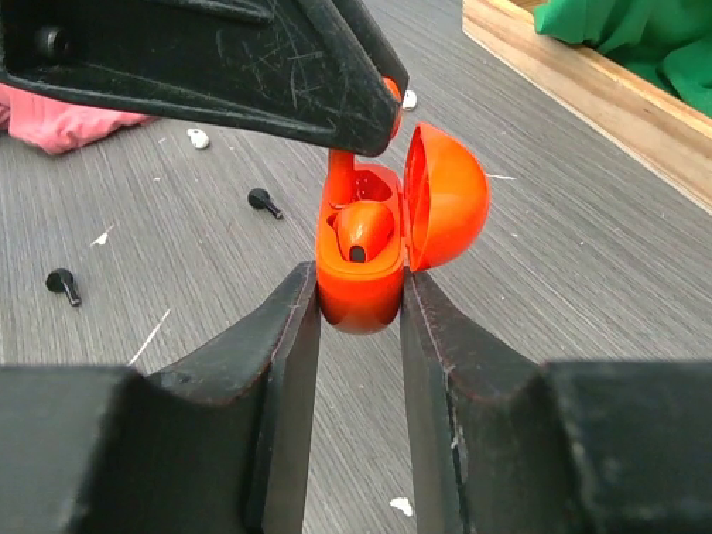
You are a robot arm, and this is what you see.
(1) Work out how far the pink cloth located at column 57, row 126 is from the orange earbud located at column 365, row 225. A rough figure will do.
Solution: 0.45 m
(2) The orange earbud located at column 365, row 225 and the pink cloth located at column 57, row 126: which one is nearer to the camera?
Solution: The orange earbud
